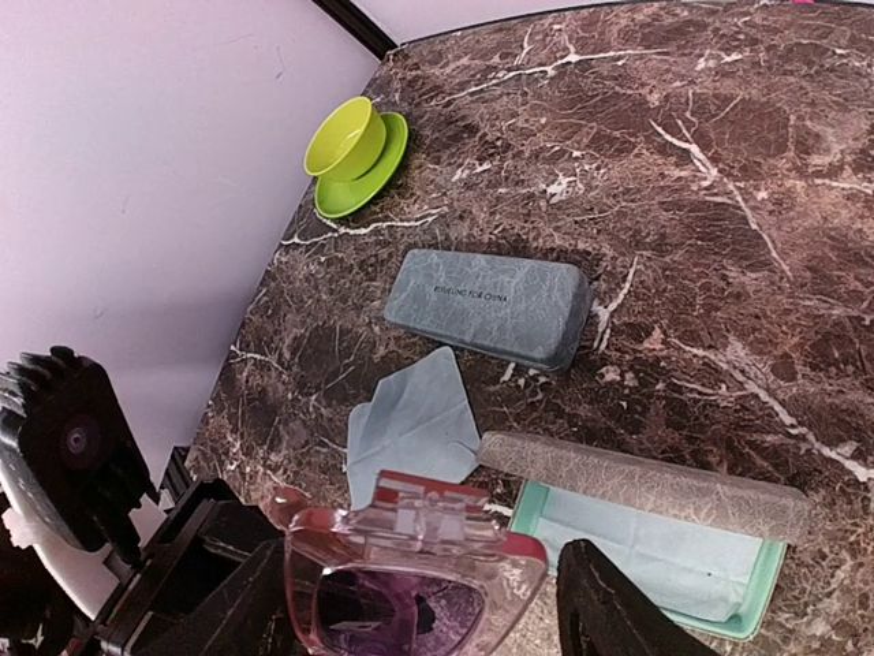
From the image, the width of the grey case is estimated at 0.068 m.
Of the grey case and the light blue cloth located at (417, 427), the one nearer the lens is the grey case.
